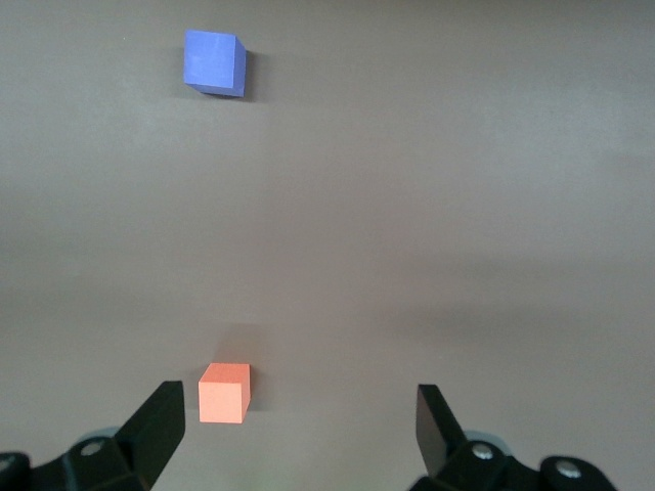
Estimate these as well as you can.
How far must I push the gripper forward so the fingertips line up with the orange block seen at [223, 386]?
37.3 cm
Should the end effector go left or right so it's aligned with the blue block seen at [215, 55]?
left
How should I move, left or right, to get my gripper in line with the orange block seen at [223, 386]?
left
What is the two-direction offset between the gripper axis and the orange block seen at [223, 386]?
left 13.5 cm, down 18.0 cm
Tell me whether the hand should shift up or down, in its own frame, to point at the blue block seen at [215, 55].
up
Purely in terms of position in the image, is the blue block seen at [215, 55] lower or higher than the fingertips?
higher
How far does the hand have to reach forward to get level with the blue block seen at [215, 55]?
33.5 cm
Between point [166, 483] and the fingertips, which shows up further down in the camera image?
point [166, 483]
